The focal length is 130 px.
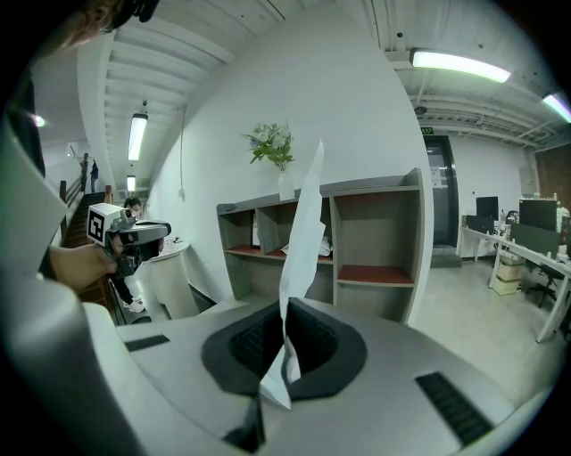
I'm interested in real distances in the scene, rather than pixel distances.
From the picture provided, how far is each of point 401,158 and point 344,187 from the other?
0.786ft

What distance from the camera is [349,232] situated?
0.501m

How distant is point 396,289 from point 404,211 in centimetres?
31.0

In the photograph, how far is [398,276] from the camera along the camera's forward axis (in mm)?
358

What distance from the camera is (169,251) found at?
35.48 inches

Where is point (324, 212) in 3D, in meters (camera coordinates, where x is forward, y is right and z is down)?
(0.543, 0.154, -0.070)

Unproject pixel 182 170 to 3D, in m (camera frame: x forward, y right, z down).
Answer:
(1.255, -1.209, -0.682)

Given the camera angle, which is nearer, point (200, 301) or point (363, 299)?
point (363, 299)

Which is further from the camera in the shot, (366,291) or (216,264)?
(216,264)

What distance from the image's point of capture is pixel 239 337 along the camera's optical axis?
0.056 metres

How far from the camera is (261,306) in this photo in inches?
3.54

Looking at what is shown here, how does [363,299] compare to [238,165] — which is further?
[238,165]

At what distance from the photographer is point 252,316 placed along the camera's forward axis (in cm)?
7.5

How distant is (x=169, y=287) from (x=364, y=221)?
4.865ft

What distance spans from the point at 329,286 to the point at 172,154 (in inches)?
96.03

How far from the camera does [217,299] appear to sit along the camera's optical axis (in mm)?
1250

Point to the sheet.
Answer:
(306, 227)

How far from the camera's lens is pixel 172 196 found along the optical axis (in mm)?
1531
